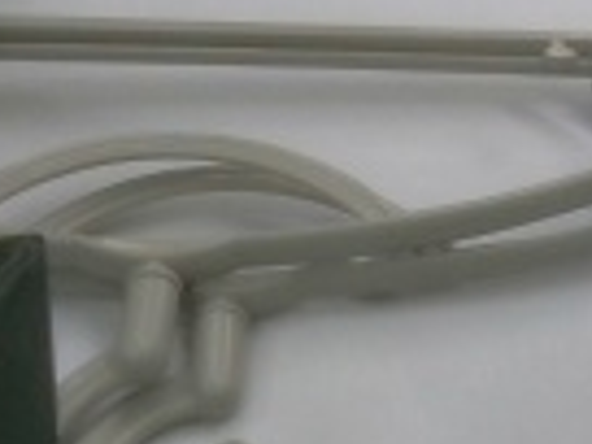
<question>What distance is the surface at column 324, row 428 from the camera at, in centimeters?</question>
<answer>21.6 centimeters</answer>
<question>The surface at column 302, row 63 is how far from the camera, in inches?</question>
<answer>12.2 inches</answer>
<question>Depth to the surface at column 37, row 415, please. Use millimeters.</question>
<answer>92 millimeters</answer>
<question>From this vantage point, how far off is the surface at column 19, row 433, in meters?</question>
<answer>0.088 meters</answer>
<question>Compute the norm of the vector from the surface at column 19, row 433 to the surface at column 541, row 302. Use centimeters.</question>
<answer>18.0 centimeters</answer>
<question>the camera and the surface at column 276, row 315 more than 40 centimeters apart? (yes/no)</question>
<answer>no</answer>
